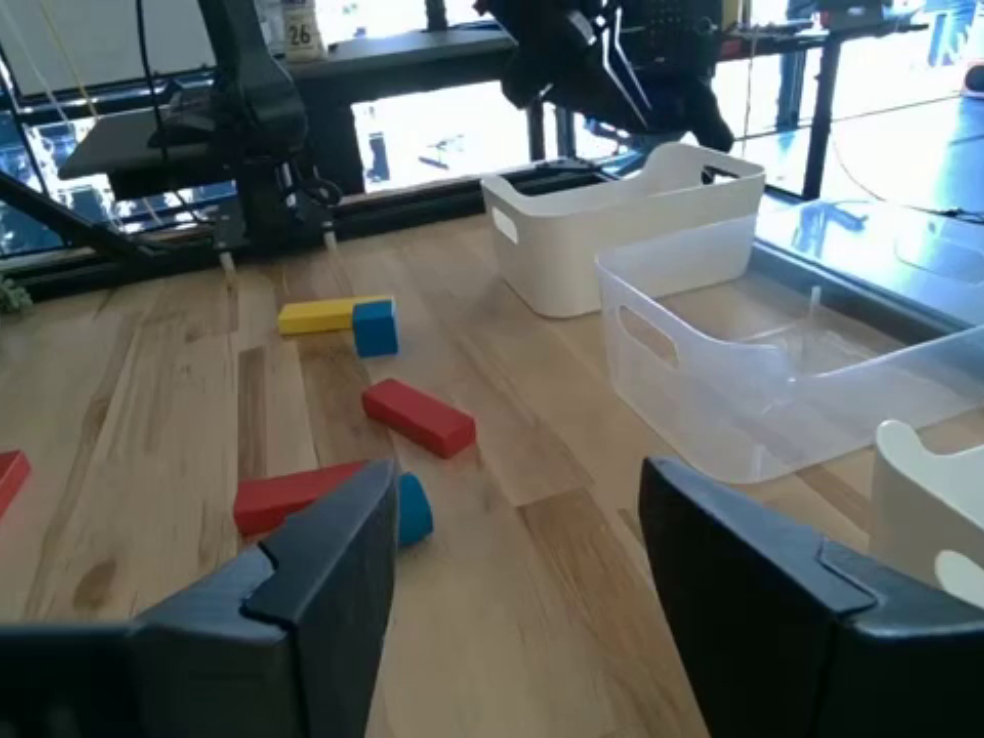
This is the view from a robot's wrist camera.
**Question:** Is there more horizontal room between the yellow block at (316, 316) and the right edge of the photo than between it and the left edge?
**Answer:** Yes

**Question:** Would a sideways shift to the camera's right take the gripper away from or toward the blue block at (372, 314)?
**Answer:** Away from

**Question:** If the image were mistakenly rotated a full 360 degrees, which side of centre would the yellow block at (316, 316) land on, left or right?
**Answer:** Left

